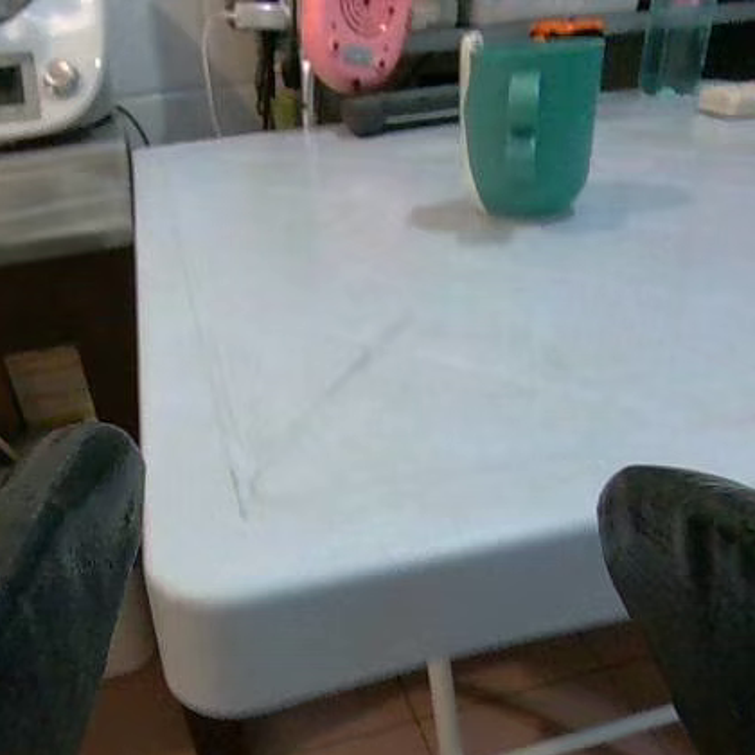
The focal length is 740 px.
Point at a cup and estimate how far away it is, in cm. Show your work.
Pixel: (531, 90)
Endpoints: (524, 217), (532, 43)
Size in the image = √((532 - 524)² + (217 - 43)²) = 174 px
Actual size ≈ 9.1 cm
Depth = focal length × actual size / size in the image = 740 × 9.1 / 174 = 38.7 cm
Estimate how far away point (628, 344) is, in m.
0.29
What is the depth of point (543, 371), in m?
0.28
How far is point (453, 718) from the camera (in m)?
0.77
